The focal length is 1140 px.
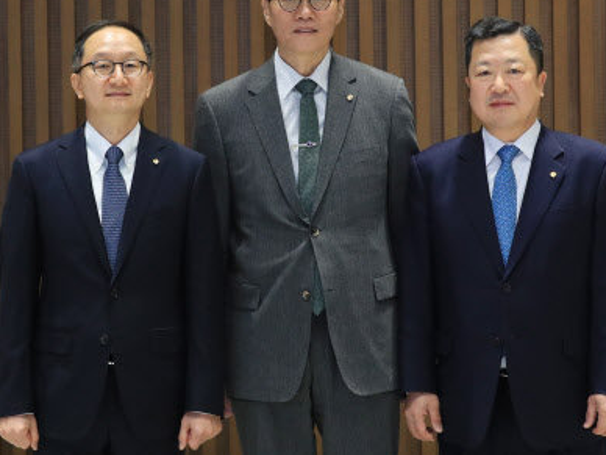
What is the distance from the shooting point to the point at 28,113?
164 inches

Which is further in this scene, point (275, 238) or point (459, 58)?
point (459, 58)

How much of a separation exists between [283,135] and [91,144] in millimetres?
431

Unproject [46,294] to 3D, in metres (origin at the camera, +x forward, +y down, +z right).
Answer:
(2.48, 0.15, -0.56)

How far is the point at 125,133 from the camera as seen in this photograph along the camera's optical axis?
2541 millimetres

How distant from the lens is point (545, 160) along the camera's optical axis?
2.47m

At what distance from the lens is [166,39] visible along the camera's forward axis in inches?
163

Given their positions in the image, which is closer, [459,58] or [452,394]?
[452,394]

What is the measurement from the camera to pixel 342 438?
8.36ft

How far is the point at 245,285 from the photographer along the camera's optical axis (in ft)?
8.42

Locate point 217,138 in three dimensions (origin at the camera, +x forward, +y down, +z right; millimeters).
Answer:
(2622, -205, -196)

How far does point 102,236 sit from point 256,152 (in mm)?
402

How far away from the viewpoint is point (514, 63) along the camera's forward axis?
8.04ft

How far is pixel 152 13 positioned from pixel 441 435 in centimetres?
221

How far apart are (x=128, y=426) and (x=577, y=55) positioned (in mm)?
2421

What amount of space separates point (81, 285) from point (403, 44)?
6.73 ft

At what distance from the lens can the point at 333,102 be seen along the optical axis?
2601 millimetres

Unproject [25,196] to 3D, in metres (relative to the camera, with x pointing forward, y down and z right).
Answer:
(2.46, -0.07, -0.60)

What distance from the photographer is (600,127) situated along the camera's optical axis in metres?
4.11

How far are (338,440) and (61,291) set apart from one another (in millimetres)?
692

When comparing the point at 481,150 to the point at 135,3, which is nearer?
the point at 481,150
